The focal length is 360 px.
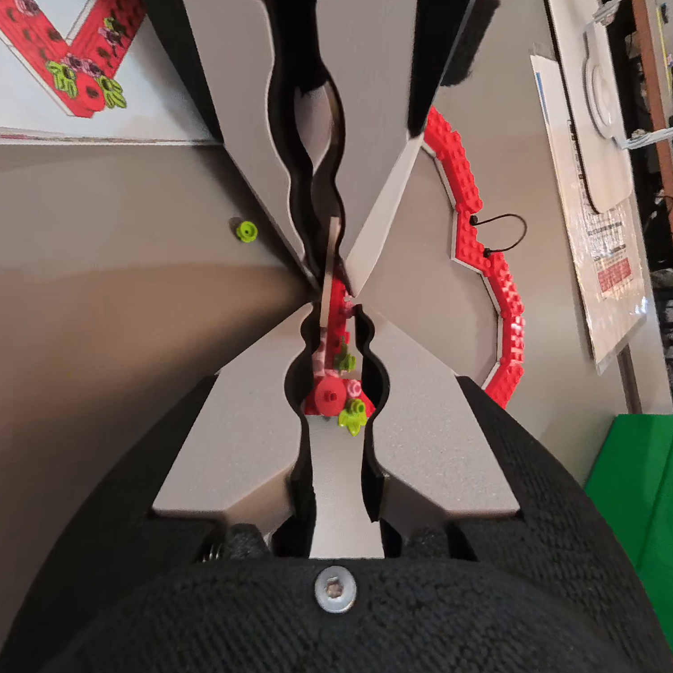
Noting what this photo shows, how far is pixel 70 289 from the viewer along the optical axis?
106 millimetres

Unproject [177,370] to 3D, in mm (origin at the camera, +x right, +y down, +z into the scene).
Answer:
(-53, 11, 122)

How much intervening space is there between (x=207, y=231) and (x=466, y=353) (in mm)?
165

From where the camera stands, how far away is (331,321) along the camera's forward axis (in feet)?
0.456

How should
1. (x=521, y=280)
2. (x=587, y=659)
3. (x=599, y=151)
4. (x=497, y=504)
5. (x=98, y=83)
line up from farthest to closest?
(x=599, y=151), (x=521, y=280), (x=98, y=83), (x=497, y=504), (x=587, y=659)

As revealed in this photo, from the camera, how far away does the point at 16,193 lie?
3.93 inches

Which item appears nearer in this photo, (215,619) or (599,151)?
(215,619)

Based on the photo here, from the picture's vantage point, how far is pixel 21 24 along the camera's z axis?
102 mm

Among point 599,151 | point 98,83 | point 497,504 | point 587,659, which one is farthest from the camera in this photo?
point 599,151

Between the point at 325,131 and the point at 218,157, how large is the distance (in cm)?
4.7

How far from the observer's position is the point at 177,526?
0.062 m

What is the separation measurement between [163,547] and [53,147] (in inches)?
4.48

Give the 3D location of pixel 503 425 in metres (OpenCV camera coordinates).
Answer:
(0.037, 0.020, 0.080)

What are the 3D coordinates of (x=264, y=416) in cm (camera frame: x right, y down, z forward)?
(-1.7, 1.9, 8.3)

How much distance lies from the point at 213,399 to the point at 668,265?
284.4 centimetres

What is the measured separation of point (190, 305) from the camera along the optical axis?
126 mm

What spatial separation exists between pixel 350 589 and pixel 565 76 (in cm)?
45.7

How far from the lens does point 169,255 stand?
0.122m

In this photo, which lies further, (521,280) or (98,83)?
(521,280)

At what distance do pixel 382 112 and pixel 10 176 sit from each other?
0.103 meters

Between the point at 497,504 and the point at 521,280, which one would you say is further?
the point at 521,280

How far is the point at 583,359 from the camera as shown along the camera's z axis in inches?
13.16

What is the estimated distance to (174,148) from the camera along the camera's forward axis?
4.95 inches
